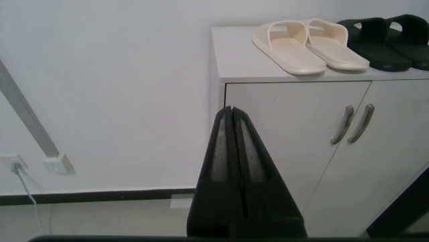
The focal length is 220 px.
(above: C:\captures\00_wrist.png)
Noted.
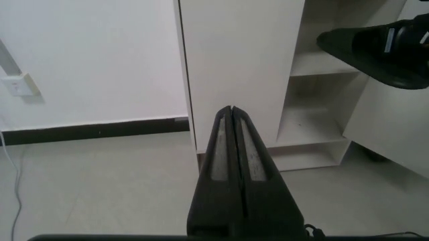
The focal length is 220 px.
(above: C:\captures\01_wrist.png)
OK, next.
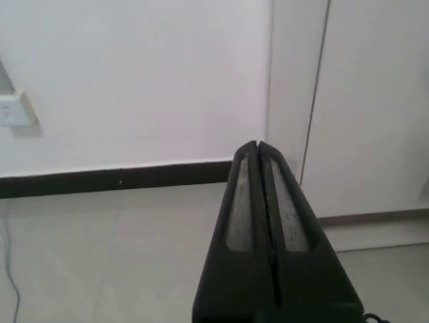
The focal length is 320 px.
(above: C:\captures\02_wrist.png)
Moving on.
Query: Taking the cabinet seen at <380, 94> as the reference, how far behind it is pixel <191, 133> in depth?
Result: 327 millimetres
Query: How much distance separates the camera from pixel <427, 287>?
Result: 665 millimetres
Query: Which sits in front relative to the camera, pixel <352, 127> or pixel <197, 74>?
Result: pixel <352, 127>
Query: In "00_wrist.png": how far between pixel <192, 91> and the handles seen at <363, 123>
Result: 447 millimetres
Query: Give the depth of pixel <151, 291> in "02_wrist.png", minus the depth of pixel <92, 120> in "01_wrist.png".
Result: -171 millimetres
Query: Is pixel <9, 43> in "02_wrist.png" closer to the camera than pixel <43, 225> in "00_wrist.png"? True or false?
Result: true
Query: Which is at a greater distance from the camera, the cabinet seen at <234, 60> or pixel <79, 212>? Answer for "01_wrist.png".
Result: pixel <79, 212>
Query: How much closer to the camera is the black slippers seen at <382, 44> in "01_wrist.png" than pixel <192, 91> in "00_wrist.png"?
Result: 338 millimetres
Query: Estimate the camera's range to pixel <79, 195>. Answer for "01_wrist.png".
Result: 709 millimetres
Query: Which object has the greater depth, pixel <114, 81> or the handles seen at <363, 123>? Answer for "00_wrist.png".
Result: pixel <114, 81>
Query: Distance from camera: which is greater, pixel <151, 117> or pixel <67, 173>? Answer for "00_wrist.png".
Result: pixel <67, 173>
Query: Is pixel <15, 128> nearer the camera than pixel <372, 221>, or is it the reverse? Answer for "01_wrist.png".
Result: pixel <372, 221>
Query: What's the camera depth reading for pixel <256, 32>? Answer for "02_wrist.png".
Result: 648 millimetres
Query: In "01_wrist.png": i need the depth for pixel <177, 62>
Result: 737 millimetres
